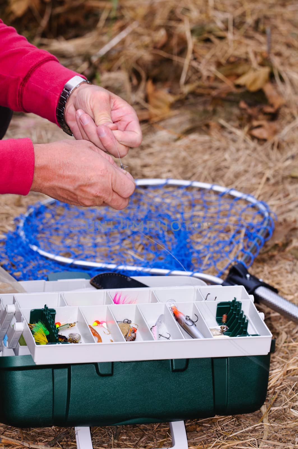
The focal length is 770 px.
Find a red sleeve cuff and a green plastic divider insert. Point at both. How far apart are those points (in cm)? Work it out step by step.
Red sleeve cuff: at (45, 89), depth ≈ 120.3 cm
Green plastic divider insert: at (233, 318), depth ≈ 101.3 cm
Offset across the image ≈ 42.9 cm
Depth offset = 120.3 − 101.3 = 19.0 cm
Straight-line distance = √(offset across the image² + depth offset²) = √(42.9² + 19.0²) = 46.9 cm
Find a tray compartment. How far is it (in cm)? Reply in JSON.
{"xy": [246, 309], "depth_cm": 103.1}
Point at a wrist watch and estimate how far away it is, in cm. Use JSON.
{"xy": [64, 100], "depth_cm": 119.6}
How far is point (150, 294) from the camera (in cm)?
105.6
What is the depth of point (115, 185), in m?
1.071
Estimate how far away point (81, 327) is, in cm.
100.6
